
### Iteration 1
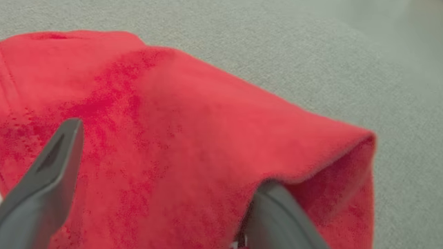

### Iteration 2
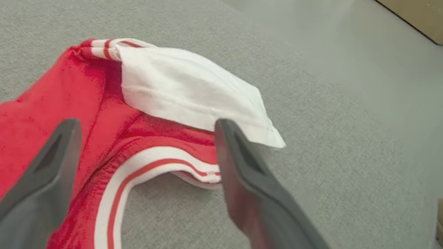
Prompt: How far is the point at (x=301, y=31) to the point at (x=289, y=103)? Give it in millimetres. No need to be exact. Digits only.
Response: 1328

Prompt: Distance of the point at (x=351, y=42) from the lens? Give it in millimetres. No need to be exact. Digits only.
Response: 1696

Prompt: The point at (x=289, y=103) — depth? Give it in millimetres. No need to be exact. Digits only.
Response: 354

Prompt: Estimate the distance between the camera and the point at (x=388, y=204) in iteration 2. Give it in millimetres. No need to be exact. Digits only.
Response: 320

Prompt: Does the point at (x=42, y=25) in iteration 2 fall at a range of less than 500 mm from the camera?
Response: Yes

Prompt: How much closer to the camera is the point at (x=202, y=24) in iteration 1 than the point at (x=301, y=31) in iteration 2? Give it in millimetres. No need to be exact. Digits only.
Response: 1244

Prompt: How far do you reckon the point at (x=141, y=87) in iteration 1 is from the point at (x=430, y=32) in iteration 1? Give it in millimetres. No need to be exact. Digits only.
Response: 1921

